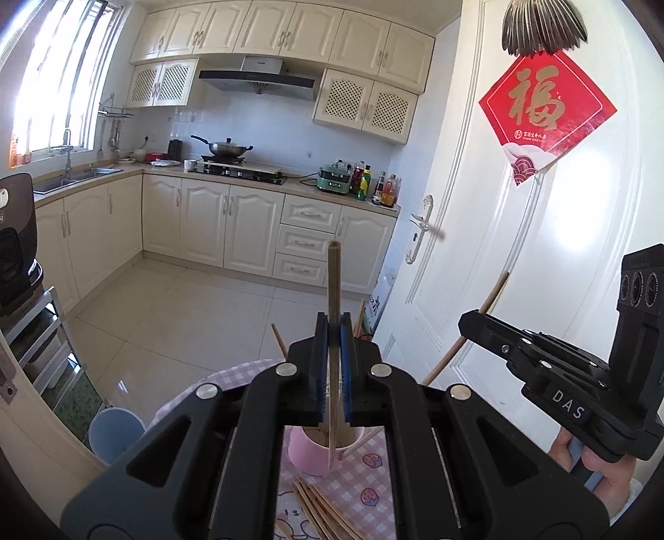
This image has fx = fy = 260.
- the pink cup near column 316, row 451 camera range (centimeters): 22.2
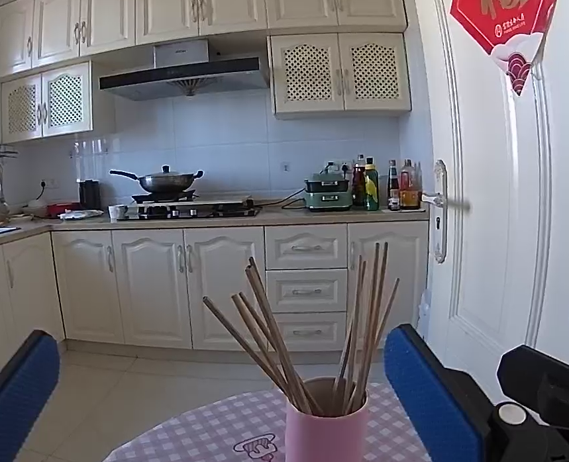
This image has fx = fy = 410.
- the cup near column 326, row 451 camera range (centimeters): 34.5
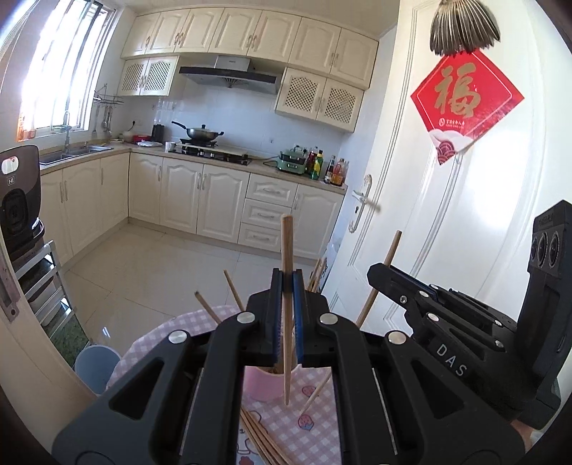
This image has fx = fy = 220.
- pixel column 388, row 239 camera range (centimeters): 68.3
